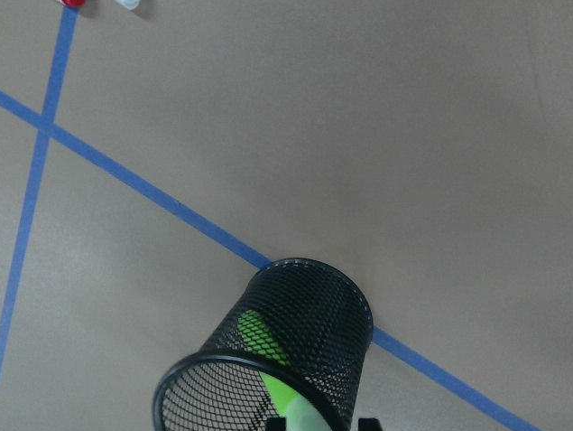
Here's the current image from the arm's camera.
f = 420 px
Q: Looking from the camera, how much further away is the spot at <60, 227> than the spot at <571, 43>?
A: Approx. 12.1 centimetres
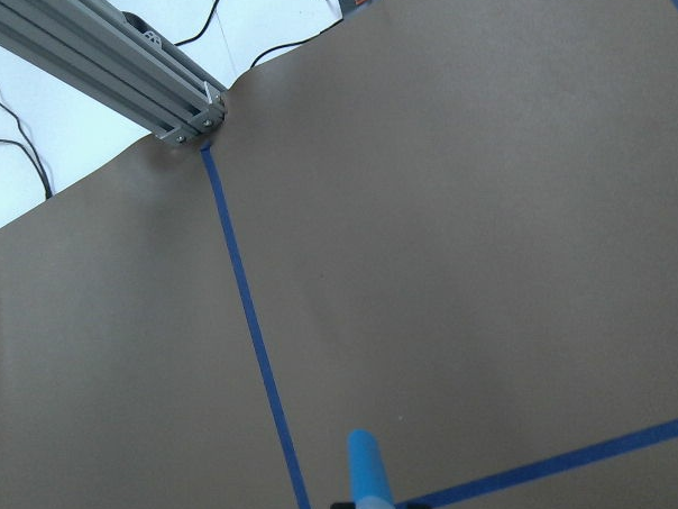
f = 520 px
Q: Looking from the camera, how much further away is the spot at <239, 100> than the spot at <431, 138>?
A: Approx. 7.9 centimetres
